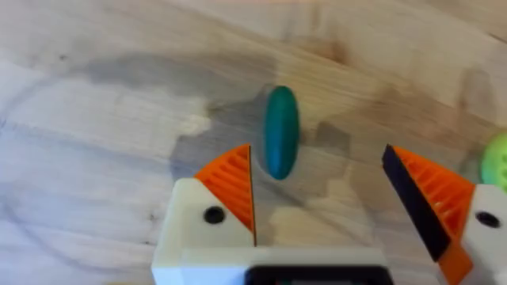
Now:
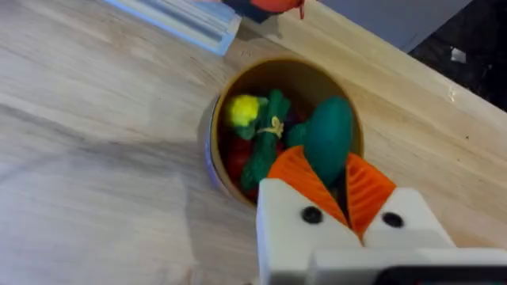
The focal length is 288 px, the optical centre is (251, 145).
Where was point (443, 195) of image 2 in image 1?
out of view
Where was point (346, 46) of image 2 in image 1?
out of view
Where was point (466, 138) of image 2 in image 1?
out of view
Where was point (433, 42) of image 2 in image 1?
out of view
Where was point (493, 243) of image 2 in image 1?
out of view
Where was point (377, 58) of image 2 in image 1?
out of view
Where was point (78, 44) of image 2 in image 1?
out of view
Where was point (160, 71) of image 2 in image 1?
out of view
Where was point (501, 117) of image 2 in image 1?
out of view
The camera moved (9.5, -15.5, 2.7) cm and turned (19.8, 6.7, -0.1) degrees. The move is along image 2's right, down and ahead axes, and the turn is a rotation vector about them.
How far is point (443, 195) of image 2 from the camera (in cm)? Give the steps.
Same point in image 1: out of view, so can't triangulate
Estimated depth ≈ 41.9 cm
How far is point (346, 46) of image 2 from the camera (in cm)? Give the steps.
Same point in image 1: out of view, so can't triangulate
Estimated depth ≈ 40.1 cm
